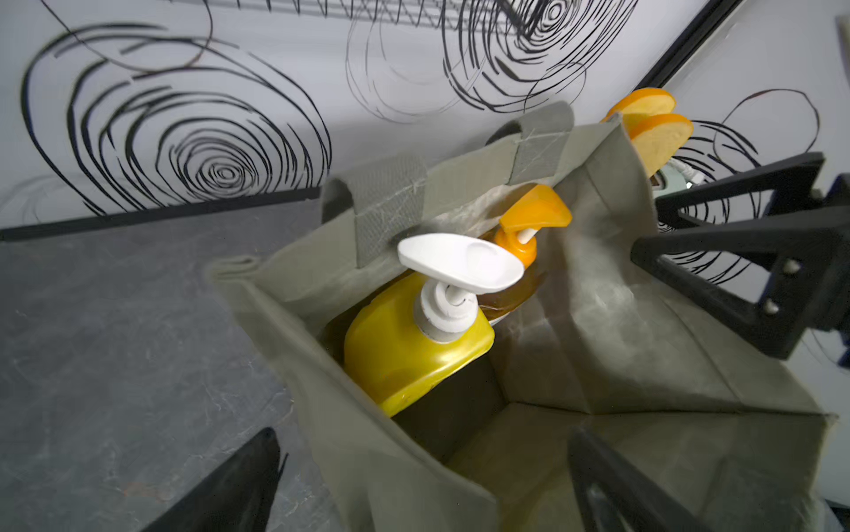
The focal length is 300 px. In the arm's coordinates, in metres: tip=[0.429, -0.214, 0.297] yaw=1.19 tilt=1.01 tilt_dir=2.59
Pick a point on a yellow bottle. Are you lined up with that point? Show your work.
Yellow bottle: pixel (420, 331)
Going straight down, the gripper lands at: (417, 437)
Gap right in the picture ≈ 0.017 m
Gap up in the picture ≈ 0.055 m
Picture right, in the arm's axes = (cos(yaw), sin(yaw)) = (cos(1.19), sin(1.19)) = (0.372, 0.928)
Picture up, in the arm's axes = (-sin(yaw), cos(yaw)) = (-0.928, 0.372)
Move = gap right × picture right + gap up × picture up = 0.017 × (0.372, 0.928) + 0.055 × (-0.928, 0.372) = (-0.045, 0.036) m
New position = tip + move = (0.429, -0.214) + (-0.045, 0.036) = (0.384, -0.178) m
Length of the move = √((-0.045)² + 0.036²) = 0.058 m
Lined up (within 0.02 m)? 0.058 ≥ 0.02, so no
